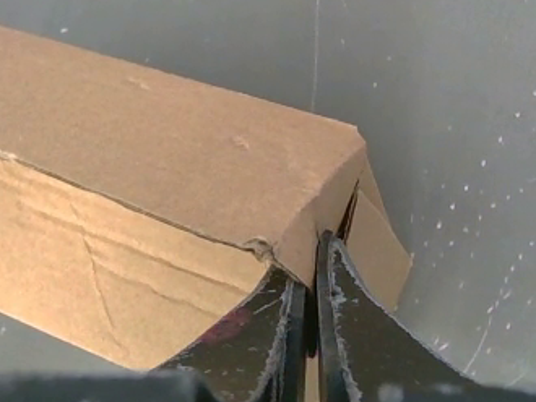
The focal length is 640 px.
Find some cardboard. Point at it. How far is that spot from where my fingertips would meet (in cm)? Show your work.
Where the fingertips would meet: pixel (315, 252), depth ≈ 14.9 cm
Cardboard: pixel (69, 232), depth ≈ 16.2 cm
Ahead = object depth - fingertip depth = 16.2 - 14.9 = 1.3 cm
Right of the fingertips ≈ -6.3 cm
Down from the fingertips ≈ -0.3 cm
Total distance = √(ahead² + right² + down²) = √(1.3² + (-6.3)² + (-0.3)²) = 6.4 cm
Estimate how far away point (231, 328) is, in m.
0.093
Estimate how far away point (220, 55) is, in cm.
37.0
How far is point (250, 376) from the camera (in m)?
0.074
